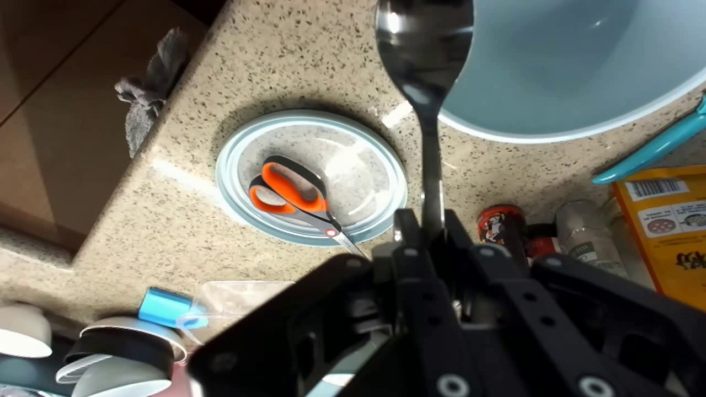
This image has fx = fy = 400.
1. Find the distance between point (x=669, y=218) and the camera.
338 millimetres
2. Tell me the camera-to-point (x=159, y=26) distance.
974 millimetres
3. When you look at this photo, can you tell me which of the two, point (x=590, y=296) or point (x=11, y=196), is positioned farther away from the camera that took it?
Point (x=11, y=196)
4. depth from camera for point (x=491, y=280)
113 millimetres
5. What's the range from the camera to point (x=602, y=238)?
372 millimetres
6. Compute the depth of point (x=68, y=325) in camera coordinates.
744 millimetres
